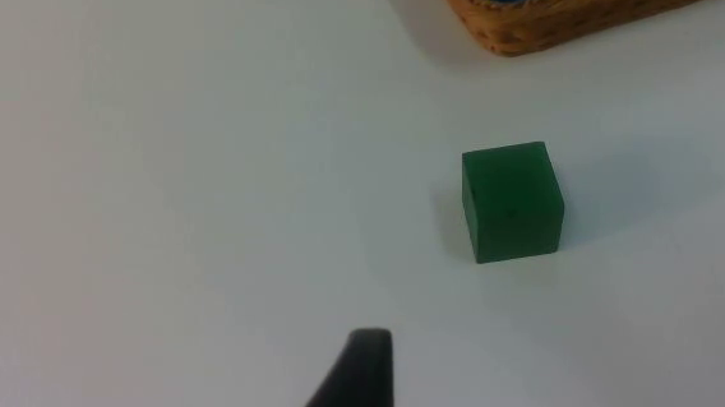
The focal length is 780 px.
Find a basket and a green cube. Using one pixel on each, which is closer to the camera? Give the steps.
Basket: pixel (575, 10), depth ≈ 52.4 cm
Green cube: pixel (511, 202), depth ≈ 43.1 cm
Comparison: 43.1 < 52.4
Closer: green cube
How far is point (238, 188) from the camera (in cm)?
51.0
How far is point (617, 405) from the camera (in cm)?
40.4
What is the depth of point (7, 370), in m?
0.434
